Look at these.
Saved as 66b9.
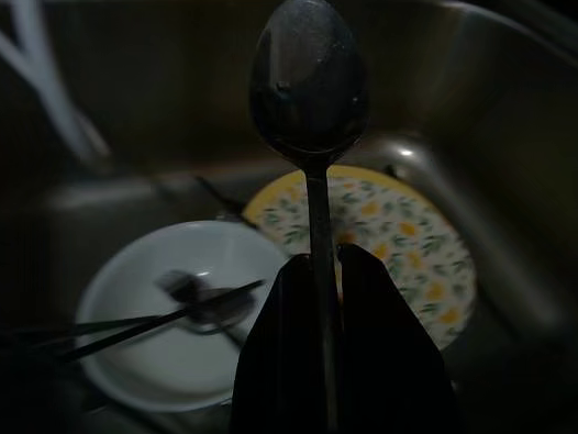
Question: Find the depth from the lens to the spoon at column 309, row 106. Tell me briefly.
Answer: Somewhere near 5.1 inches.

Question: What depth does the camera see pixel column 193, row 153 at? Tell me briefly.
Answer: Pixel column 193, row 153 sits about 17.1 inches away.

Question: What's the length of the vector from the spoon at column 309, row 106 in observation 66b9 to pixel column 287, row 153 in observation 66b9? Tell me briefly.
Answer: roughly 0.6 inches

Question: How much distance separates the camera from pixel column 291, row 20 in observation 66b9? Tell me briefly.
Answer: 5.3 inches.

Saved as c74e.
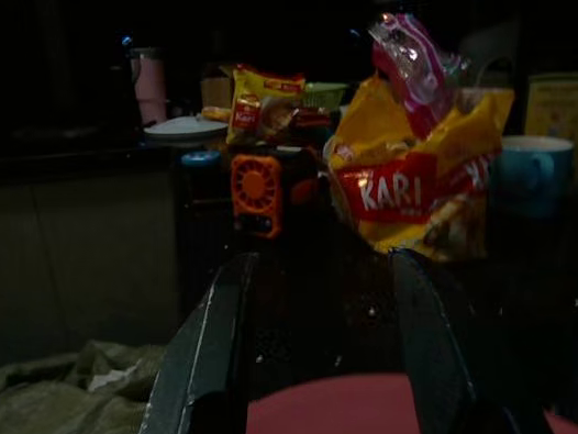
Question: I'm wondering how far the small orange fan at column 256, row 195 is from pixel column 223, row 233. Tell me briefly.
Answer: Around 2.7 inches, point to point.

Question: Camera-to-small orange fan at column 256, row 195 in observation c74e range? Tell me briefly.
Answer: It's about 18.0 inches away.

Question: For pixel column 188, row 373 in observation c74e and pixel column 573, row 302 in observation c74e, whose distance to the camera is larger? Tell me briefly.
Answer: Pixel column 573, row 302 in observation c74e sits farther back.

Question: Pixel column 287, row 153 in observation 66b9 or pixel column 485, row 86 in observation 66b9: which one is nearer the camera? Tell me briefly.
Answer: The closer one is pixel column 287, row 153 in observation 66b9.

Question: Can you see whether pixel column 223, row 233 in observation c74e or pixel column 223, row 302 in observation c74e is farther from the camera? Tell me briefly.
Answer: Pixel column 223, row 233 in observation c74e is further.

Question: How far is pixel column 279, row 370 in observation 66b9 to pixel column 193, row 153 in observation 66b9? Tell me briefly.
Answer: ~15.1 inches

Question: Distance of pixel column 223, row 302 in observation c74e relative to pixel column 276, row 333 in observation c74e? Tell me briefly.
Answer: Looks like 8.9 inches.

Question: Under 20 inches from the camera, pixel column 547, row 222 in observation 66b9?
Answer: Yes.

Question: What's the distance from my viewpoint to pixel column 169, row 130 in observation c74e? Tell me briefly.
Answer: 43.6 inches or so.

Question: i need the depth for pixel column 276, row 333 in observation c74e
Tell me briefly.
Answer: Estimated at 11.8 inches.

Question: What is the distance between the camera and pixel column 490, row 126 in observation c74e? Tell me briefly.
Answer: About 15.4 inches from the camera.

